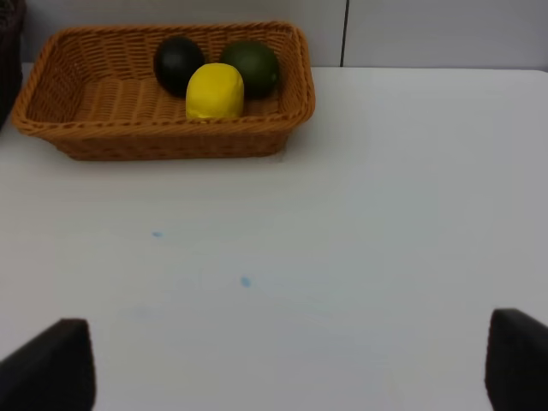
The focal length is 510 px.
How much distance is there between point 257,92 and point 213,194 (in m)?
0.149

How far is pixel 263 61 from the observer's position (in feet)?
1.891

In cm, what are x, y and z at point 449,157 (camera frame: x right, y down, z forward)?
(18.5, -5.4, 54.5)

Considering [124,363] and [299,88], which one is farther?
[299,88]

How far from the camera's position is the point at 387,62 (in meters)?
0.660

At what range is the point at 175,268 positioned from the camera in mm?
449

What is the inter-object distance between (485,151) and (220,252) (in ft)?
0.994

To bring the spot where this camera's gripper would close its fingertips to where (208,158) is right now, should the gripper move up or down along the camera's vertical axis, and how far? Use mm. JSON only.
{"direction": "up", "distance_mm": 84}

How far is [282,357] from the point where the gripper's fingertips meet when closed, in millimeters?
283

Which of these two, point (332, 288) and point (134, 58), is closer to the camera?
point (332, 288)

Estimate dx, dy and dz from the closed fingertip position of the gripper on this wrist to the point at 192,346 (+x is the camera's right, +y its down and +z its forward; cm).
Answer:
(-6.8, 7.5, 27.8)

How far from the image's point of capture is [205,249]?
1.518 feet

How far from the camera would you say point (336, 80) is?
25.43 inches

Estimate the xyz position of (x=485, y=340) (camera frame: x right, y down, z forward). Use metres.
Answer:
(0.161, 0.100, 0.399)

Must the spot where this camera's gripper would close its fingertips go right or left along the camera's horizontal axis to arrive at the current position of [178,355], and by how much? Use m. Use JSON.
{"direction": "left", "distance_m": 0.077}

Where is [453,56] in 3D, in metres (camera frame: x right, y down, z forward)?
(0.224, -0.190, 0.651)

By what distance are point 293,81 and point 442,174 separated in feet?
0.612

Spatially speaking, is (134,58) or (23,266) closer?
(23,266)

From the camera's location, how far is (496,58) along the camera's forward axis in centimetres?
65.0

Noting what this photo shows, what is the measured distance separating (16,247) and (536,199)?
48.7cm

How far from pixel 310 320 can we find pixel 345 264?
0.214 ft

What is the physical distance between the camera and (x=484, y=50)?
2.110 feet

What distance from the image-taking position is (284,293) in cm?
43.0

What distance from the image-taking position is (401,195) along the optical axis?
1.665 ft

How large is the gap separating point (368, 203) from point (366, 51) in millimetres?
244
